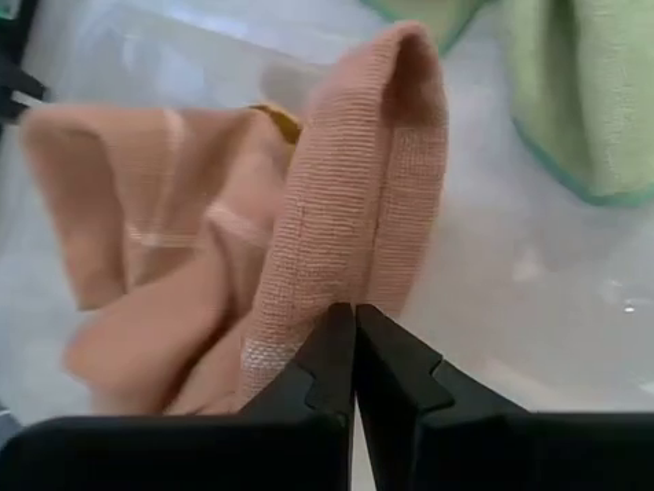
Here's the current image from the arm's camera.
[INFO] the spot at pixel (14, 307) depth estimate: 0.483 m
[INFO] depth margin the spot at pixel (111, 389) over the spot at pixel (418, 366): 0.101 m
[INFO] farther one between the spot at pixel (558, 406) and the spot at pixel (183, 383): the spot at pixel (558, 406)
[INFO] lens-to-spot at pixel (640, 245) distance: 0.231 m
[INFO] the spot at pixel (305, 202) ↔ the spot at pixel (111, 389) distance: 0.121 m
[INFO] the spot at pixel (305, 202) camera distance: 0.113 m
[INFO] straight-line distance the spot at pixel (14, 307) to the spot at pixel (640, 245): 0.572 m
